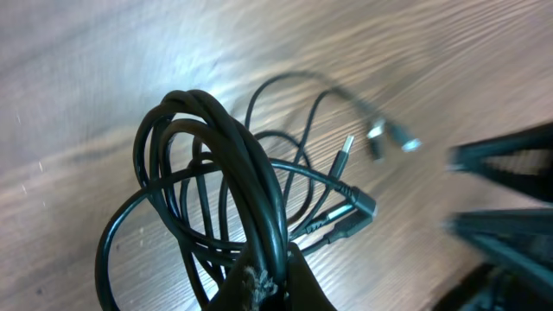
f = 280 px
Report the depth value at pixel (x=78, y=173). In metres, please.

Maybe 0.218 m.

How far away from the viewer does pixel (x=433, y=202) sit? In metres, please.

Estimated at 0.359 m.

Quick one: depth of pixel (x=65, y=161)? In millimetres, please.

214 mm from the camera.

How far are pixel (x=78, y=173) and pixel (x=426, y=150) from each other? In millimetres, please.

About 365 mm apart.

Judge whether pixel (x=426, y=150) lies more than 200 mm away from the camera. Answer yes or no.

yes

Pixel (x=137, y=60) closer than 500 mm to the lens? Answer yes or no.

yes

